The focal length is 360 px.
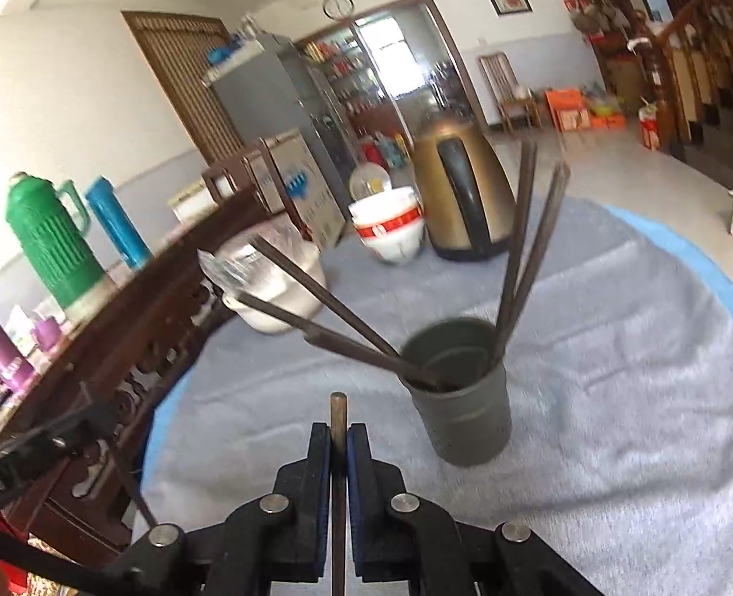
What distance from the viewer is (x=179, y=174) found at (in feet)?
6.717

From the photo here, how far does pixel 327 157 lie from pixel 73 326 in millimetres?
2617

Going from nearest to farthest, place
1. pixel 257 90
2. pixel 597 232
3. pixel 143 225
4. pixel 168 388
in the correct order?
pixel 597 232
pixel 168 388
pixel 143 225
pixel 257 90

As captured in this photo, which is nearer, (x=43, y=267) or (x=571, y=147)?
(x=43, y=267)

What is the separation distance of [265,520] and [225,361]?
1.810 feet

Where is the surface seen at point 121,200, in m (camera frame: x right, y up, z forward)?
(-1.312, 0.576, 1.574)

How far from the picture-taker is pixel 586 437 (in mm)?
237

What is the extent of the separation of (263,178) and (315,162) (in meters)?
1.120

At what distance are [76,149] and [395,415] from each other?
2.051 m

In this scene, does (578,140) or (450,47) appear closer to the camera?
(578,140)

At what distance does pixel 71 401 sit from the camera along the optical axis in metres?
0.378

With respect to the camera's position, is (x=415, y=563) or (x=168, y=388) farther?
(x=168, y=388)

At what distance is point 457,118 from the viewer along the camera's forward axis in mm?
460

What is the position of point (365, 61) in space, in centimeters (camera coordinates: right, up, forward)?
(5.3, 302.6, 384.6)

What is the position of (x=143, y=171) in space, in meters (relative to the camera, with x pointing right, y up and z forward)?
(-1.308, 0.804, 1.754)

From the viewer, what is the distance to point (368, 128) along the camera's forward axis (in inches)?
164.48

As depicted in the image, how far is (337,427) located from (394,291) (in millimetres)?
431

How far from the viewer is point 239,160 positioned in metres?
1.554

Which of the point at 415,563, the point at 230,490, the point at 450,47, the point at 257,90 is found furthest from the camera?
the point at 450,47

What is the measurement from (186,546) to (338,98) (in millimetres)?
4738

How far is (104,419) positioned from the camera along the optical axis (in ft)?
0.445

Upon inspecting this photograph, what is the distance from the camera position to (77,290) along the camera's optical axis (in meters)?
0.511

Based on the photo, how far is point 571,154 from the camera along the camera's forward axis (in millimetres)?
2543
